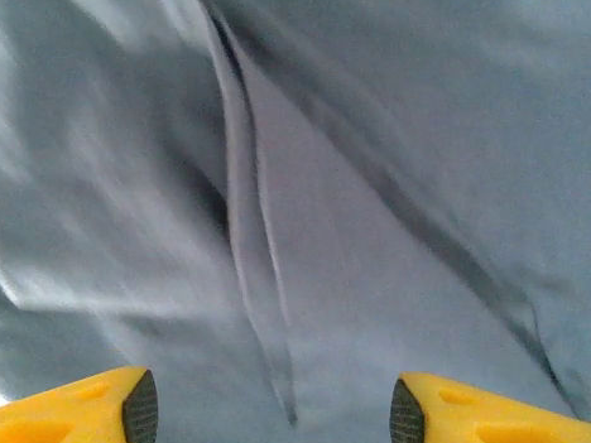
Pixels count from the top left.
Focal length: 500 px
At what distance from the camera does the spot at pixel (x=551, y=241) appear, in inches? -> Depth: 8.1 in.
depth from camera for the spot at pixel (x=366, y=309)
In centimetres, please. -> The depth is 18.6 cm.
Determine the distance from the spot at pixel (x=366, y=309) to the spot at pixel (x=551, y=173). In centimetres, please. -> Around 9.1 cm.
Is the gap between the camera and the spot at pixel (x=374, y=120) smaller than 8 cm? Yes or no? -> No
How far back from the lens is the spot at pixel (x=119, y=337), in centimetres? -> I'd say 16.0 cm.
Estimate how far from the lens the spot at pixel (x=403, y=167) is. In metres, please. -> I'd say 0.179 m.
